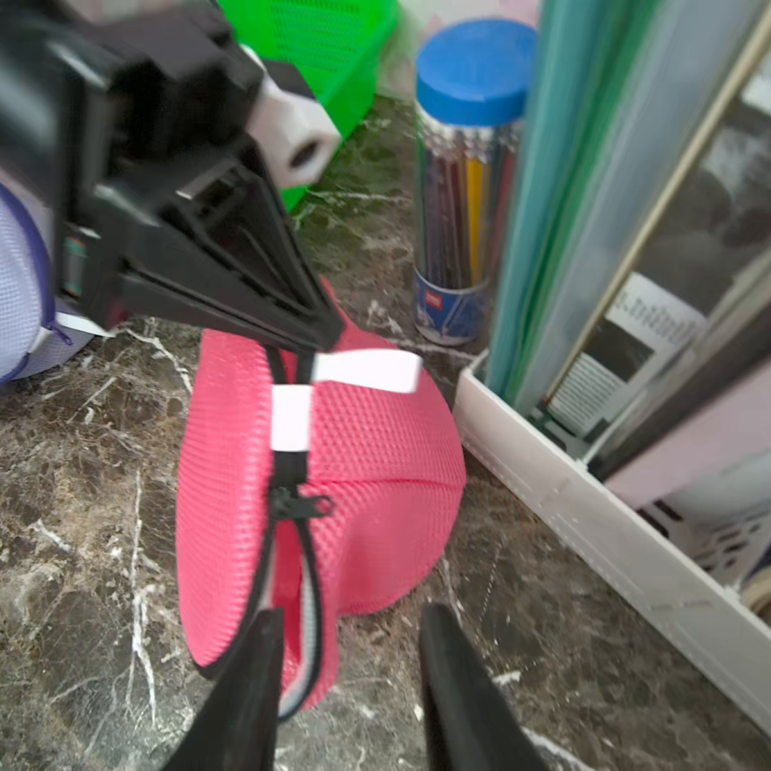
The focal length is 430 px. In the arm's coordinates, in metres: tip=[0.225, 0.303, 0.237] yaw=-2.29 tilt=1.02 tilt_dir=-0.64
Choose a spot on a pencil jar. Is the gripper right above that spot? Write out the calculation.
Pencil jar: at (475, 60)
Where the gripper would land: (388, 660)
Gap right in the picture ≈ 0.063 m
Gap up in the picture ≈ 0.241 m
Picture right, in the arm's axes = (cos(yaw), sin(yaw)) = (cos(-2.29), sin(-2.29)) = (-0.659, -0.752)
Picture up, in the arm's axes = (-sin(yaw), cos(yaw)) = (0.752, -0.659)
Move = gap right × picture right + gap up × picture up = 0.063 × (-0.659, -0.752) + 0.241 × (0.752, -0.659) = (0.140, -0.206) m
New position = tip + move = (0.225, 0.303) + (0.140, -0.206) = (0.365, 0.097) m
Distance to move = √(0.140² + (-0.206)²) = 0.249 m
Lined up (within 0.02 m)? 0.249 ≥ 0.02, so no
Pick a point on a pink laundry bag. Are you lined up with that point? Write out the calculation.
Pink laundry bag: at (321, 464)
Where the gripper would land: (388, 660)
Gap right in the picture ≈ -0.016 m
Gap up in the picture ≈ 0.055 m
Picture right, in the arm's axes = (cos(yaw), sin(yaw)) = (cos(-2.29), sin(-2.29)) = (-0.659, -0.752)
Picture up, in the arm's axes = (-sin(yaw), cos(yaw)) = (0.752, -0.659)
Move = gap right × picture right + gap up × picture up = -0.016 × (-0.659, -0.752) + 0.055 × (0.752, -0.659) = (0.052, -0.024) m
New position = tip + move = (0.225, 0.303) + (0.052, -0.024) = (0.277, 0.279) m
Distance to move = √(0.052² + (-0.024)²) = 0.057 m
Lined up (within 0.02 m)? 0.057 ≥ 0.02, so no
